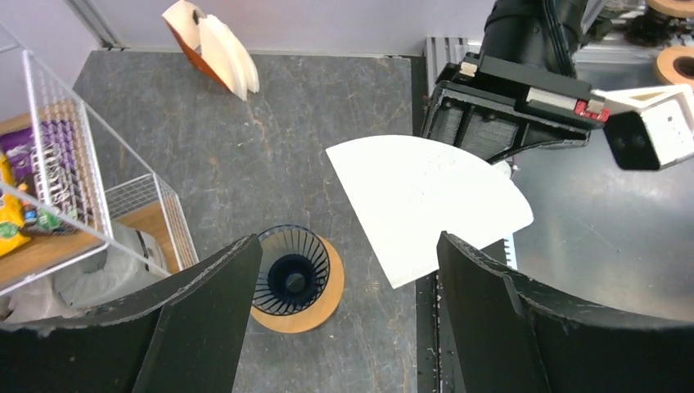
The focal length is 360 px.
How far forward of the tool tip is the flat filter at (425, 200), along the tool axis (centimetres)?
7.3 cm
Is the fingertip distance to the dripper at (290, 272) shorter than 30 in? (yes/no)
yes
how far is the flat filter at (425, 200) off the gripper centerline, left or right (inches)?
right 2.1 in
